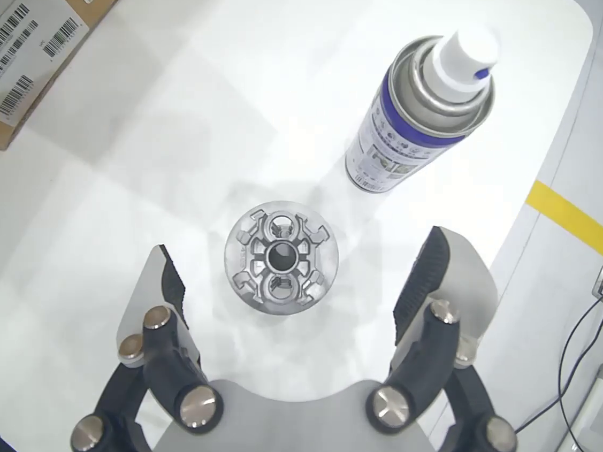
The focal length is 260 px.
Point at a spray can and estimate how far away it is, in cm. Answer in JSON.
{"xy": [420, 115], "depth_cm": 9.8}
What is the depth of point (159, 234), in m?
0.183
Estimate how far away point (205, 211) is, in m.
0.186
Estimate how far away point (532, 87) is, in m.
0.202
